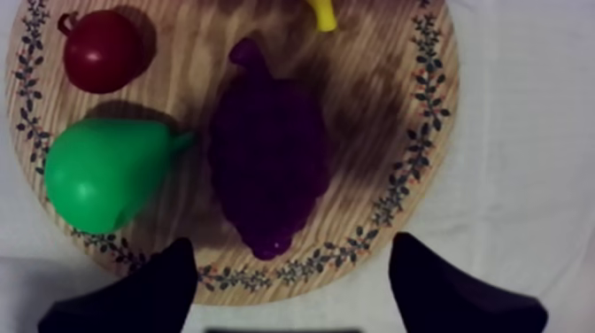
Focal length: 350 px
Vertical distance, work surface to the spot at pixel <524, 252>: 0 millimeters.
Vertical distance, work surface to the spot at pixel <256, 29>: 0 millimeters.
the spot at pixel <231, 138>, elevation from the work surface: 41 millimeters.
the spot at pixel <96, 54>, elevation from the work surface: 41 millimeters.
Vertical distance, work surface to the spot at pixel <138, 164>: 39 millimeters.
